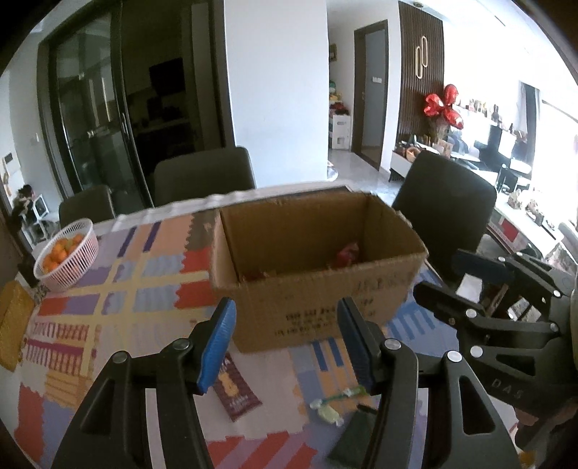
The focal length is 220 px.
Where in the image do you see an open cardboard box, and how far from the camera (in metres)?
(318, 310), 0.231 metres

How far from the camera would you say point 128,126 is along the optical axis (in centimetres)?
107.7

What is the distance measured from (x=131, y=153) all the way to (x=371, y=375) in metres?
1.75

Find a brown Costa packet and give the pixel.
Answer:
(235, 390)

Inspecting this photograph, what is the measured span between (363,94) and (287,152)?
8.281 ft

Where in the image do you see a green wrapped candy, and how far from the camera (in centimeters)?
[328, 413], 20.7 centimeters

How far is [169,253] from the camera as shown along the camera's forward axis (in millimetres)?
458

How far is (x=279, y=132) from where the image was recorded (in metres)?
1.26

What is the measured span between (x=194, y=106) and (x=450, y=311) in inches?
67.45

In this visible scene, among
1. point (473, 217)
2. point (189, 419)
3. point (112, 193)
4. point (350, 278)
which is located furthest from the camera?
point (112, 193)

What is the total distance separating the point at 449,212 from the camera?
60.4cm

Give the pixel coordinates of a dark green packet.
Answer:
[352,437]

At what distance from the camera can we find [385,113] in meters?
2.14

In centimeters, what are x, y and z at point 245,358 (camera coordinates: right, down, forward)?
(-5.8, 16.0, 28.0)

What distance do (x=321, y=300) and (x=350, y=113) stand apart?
3681mm

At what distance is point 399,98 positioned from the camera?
181.6 centimetres

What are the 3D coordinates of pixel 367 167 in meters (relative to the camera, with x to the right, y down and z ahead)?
(1.123, -1.086, 2.809)

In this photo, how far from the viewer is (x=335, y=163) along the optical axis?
2900 mm

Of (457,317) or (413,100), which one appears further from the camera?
(413,100)

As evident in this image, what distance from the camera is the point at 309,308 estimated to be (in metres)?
0.23

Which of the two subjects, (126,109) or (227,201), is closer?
(227,201)

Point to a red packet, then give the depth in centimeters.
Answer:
(349, 254), 34.7 centimeters
